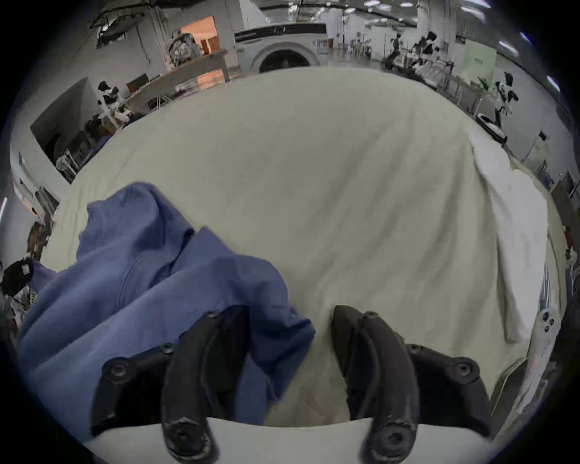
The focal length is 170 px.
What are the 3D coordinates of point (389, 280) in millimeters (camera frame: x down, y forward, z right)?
(34, 105, 70)

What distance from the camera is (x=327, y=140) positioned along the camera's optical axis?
0.179 m

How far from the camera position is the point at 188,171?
18.5 cm

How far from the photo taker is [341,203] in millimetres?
138

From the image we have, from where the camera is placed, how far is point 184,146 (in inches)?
8.63

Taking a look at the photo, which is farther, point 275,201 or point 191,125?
point 191,125

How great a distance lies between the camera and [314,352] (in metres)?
0.091

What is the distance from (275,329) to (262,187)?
0.120 meters

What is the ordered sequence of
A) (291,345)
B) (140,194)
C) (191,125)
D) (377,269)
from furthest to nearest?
(191,125) > (140,194) > (377,269) > (291,345)

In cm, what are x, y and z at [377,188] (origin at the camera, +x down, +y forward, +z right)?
(-4.0, 14.1, 8.0)

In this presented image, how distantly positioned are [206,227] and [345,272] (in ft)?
0.391

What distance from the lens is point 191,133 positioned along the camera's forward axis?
23.8cm

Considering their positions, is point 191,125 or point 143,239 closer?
point 143,239

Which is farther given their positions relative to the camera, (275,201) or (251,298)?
(275,201)

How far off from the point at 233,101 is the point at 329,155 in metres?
0.281

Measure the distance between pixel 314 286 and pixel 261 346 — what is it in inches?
2.06

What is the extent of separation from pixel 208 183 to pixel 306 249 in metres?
0.127

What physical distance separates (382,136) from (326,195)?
0.130m

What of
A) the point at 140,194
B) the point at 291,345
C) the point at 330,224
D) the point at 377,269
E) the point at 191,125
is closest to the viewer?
the point at 291,345

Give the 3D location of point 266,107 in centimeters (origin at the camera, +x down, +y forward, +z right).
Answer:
(-21.2, 24.2, -3.9)

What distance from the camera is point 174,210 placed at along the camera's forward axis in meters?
0.151

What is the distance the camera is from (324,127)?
193 millimetres

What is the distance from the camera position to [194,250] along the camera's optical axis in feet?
0.412
